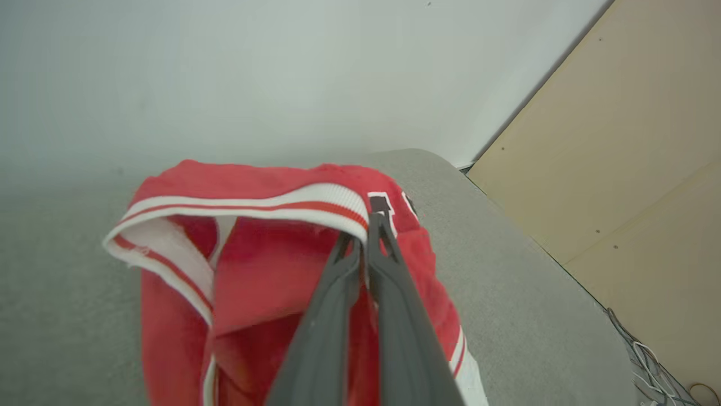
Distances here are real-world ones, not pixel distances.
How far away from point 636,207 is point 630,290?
0.965ft

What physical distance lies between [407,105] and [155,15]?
49.6cm

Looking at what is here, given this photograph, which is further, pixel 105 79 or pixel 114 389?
pixel 105 79

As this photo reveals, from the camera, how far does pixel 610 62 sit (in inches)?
31.34

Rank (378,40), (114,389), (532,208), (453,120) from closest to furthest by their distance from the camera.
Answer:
(114,389) < (378,40) < (453,120) < (532,208)

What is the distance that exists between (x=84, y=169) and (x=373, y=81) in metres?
0.44

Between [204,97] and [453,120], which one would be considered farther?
[453,120]

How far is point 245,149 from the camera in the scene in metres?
0.42

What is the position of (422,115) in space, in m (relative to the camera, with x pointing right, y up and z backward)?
(0.155, 0.256, -0.704)

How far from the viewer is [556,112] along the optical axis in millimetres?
916

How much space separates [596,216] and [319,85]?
40.09 inches

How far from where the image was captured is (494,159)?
110.9 cm

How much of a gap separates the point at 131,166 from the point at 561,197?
1.20m

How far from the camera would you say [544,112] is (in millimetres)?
944

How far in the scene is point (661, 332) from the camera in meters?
0.85

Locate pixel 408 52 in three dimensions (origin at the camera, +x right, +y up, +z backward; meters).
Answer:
(0.088, 0.309, -0.512)

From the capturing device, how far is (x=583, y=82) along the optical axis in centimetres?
84.7

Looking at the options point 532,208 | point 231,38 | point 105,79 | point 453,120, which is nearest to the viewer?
point 105,79

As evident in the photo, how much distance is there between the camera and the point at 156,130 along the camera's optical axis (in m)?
0.32

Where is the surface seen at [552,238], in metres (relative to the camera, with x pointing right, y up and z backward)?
(0.722, -0.088, -1.021)

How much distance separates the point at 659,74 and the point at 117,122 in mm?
1188

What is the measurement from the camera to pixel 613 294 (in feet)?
3.05

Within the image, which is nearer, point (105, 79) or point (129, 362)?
point (129, 362)
